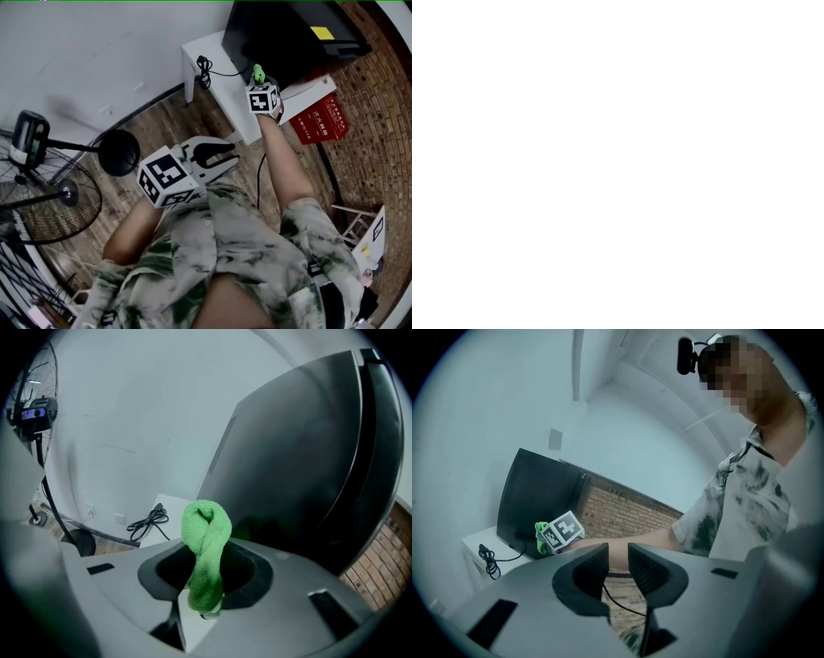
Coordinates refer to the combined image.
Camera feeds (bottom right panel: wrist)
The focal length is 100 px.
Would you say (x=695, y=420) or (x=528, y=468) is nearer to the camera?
(x=528, y=468)

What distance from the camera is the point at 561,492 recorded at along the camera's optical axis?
1.160ft

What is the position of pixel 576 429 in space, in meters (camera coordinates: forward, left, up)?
(1.023, 0.506, 0.797)

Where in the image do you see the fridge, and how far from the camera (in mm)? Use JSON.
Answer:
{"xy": [534, 502], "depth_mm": 327}

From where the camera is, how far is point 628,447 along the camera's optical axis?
1.22 metres

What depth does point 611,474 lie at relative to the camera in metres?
1.16

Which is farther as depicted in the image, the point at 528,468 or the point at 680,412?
the point at 680,412

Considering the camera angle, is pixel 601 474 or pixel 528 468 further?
pixel 601 474

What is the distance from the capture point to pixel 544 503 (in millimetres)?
336

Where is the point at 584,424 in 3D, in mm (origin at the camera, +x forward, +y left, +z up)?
(1050, 423, 887)

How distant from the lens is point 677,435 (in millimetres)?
1522

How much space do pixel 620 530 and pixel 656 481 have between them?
889 millimetres

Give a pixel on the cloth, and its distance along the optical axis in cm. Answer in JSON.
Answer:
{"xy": [542, 548], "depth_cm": 27.6}

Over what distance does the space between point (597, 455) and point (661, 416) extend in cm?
145.0

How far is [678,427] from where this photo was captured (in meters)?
1.54

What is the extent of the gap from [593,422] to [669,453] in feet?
4.11

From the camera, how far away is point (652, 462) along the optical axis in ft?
4.38

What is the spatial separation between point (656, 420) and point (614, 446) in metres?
0.99

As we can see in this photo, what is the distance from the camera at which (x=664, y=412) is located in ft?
4.68
